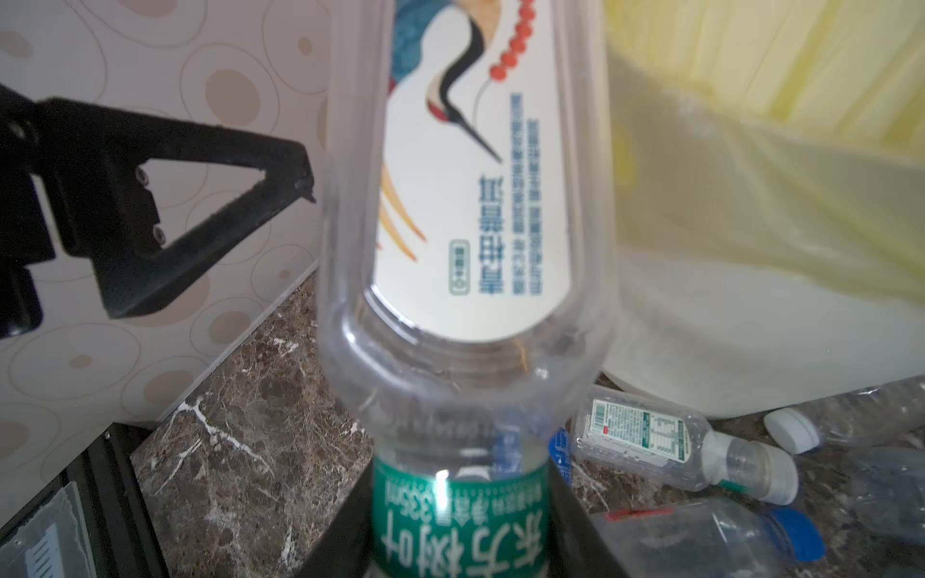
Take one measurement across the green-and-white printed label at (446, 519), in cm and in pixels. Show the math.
Real size ≈ 3.5 cm
Endpoints: (372, 517), (547, 524)
Size in the image = sqrt((547 - 372)^2 + (524 - 517)^2) = 175 px
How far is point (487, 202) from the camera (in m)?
0.061
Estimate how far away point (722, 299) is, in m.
0.147
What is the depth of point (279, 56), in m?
0.406
